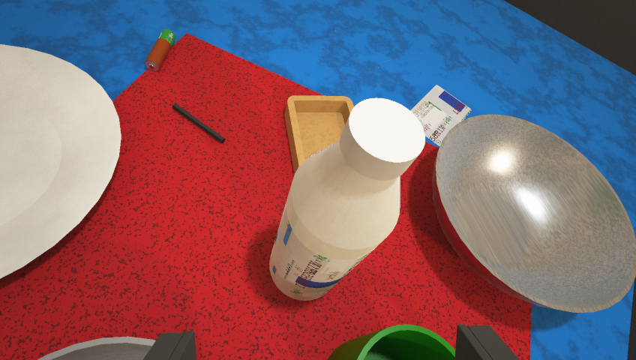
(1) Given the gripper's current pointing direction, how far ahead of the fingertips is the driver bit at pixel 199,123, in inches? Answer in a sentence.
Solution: Looking down the gripper's axis, the fingertips are behind the driver bit at pixel 199,123 by 10.1in.
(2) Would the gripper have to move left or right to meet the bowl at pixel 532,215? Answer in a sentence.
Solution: To reach the bowl at pixel 532,215, the hand has to go right.
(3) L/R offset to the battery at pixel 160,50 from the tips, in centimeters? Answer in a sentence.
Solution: The lateral offset of the battery at pixel 160,50 from the gripper fingertips is 15.3cm to the left.
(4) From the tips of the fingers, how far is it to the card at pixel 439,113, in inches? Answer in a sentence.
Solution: The gap from the gripper tips to the card at pixel 439,113 is around 14.8in.
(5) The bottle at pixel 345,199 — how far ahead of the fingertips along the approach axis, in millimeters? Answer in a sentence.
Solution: The remaining forward travel before the fingers are even with the bottle at pixel 345,199 is 72mm.
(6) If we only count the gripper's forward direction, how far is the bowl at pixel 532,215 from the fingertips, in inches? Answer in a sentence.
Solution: Only counting the approach direction, the bowl at pixel 532,215 is forward of the fingertip plane by 10.2in.
